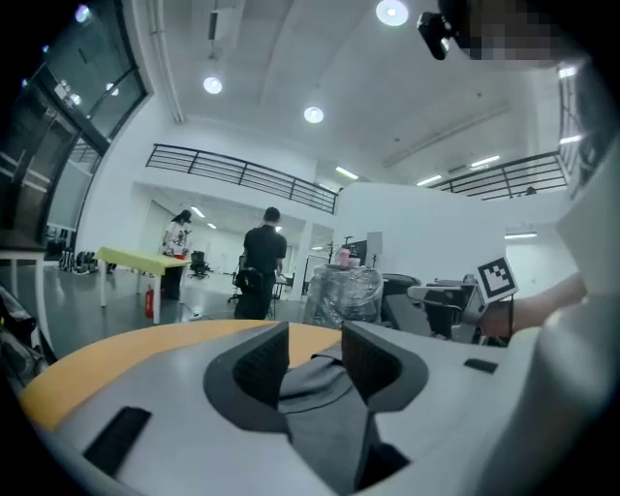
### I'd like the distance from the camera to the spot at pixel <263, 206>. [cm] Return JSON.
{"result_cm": 378.5}

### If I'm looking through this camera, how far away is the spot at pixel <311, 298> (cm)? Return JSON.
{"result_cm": 144.8}

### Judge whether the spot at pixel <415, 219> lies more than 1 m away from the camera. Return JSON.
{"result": true}

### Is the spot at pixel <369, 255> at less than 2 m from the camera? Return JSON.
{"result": false}

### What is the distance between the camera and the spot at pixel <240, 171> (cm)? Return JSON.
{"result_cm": 362.4}

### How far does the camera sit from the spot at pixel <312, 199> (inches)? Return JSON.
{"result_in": 182.3}

